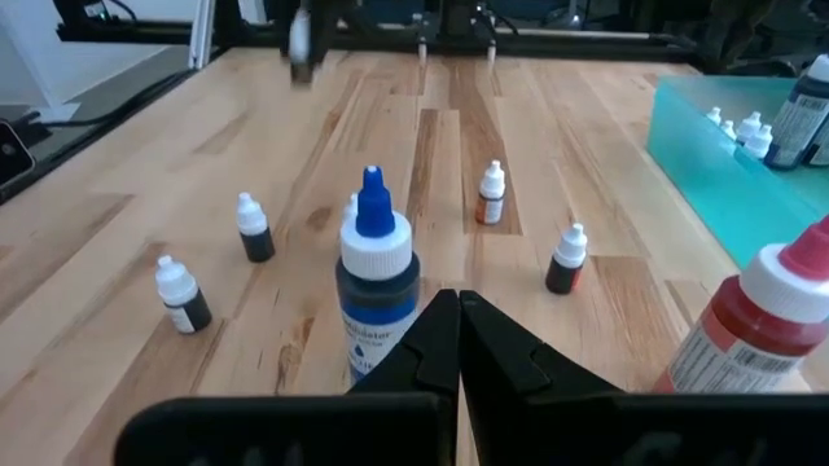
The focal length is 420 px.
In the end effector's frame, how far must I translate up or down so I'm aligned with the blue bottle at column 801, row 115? up: 2.5 centimetres
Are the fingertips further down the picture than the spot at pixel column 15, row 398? no
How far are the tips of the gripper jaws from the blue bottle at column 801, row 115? approx. 42.8 centimetres
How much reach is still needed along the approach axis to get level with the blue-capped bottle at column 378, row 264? approx. 4.7 centimetres
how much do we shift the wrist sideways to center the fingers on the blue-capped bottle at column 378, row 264 left: 2.6 centimetres
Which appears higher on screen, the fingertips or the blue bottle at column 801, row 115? the blue bottle at column 801, row 115
